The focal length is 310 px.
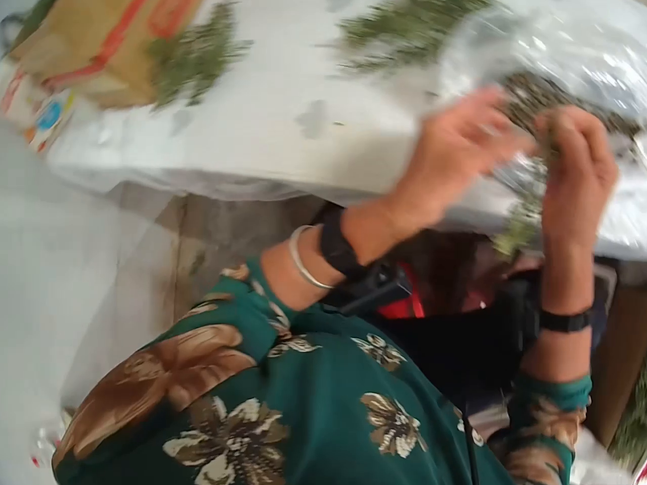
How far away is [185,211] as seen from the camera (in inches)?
51.09

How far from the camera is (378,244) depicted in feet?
0.88

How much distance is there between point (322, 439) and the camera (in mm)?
165

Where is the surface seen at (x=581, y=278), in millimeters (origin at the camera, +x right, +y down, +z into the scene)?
(218, 34, 197)

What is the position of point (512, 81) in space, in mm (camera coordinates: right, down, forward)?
(222, -199, 289)

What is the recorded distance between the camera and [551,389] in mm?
236

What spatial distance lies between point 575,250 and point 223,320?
30.2 centimetres

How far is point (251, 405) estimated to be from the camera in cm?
16.6

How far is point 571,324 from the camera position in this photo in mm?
214

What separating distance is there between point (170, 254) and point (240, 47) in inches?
44.44

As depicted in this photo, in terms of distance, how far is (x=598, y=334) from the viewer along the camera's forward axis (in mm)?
585

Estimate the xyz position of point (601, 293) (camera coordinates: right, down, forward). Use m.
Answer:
(0.743, 0.148, 0.581)

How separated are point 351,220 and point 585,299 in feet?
0.75

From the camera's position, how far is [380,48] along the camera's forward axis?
0.33m

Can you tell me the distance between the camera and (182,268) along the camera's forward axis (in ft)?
4.32
